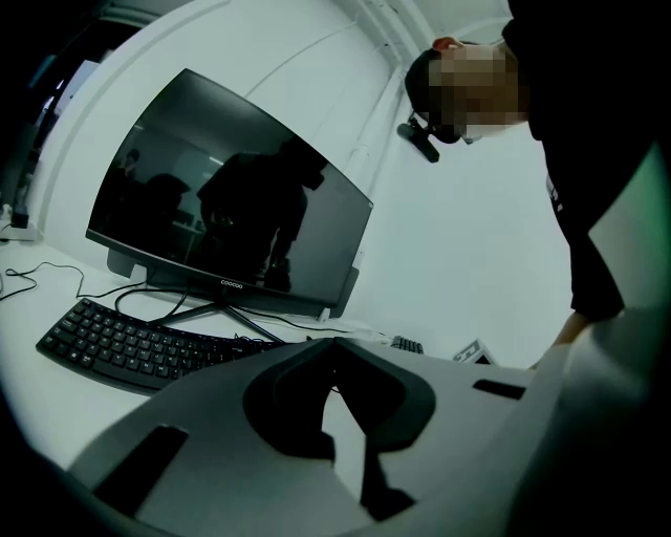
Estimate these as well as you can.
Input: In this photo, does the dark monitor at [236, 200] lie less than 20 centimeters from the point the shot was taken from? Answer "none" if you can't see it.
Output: no
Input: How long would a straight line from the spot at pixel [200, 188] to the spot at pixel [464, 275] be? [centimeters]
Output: Between the spot at pixel [200, 188] and the spot at pixel [464, 275], the distance is 99.2 centimeters.
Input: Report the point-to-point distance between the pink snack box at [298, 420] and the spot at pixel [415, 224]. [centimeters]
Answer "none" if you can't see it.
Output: none
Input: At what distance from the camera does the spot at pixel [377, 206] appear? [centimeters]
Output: The spot at pixel [377, 206] has a depth from the camera of 79.2 centimeters.
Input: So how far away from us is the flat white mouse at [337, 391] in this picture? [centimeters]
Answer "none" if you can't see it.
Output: none
